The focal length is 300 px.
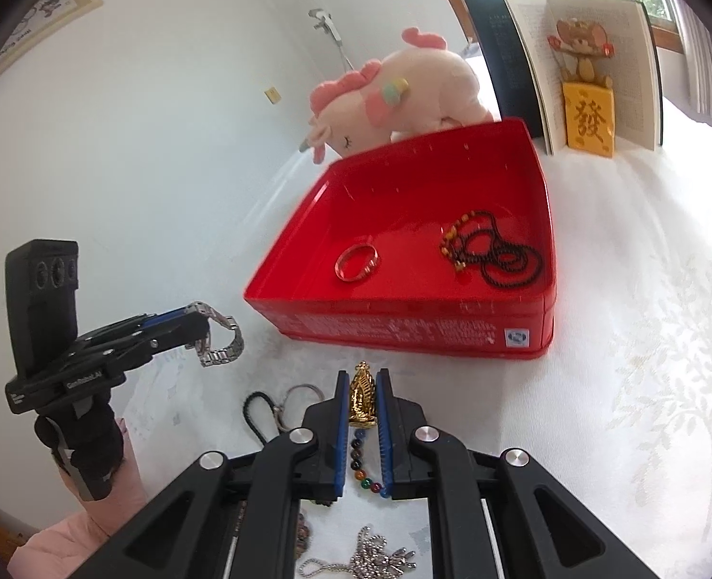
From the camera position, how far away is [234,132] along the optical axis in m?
1.171

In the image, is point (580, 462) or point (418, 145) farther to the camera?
point (418, 145)

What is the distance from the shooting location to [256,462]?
0.211 feet

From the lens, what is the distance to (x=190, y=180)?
1.039m

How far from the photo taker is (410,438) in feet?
0.251

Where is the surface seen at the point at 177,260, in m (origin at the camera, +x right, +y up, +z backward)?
(-0.727, 0.126, -1.038)

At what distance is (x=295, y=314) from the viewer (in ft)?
0.761

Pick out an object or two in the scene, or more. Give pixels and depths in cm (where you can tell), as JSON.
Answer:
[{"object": "gold pendant", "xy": [363, 401], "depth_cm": 11.4}, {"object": "key ring", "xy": [298, 401]}, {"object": "silver ball chain", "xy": [362, 568]}]

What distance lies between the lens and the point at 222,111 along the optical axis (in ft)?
3.609

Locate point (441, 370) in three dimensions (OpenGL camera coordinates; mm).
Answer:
(60, -57, -195)

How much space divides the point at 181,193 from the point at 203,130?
31.5cm

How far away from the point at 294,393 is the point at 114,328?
17.0 cm

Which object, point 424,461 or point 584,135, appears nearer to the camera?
point 424,461

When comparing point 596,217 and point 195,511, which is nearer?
point 195,511

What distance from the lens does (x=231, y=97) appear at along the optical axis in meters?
1.117

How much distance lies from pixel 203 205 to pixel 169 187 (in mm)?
187

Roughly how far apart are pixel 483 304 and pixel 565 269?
0.368ft

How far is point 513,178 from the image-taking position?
0.278m
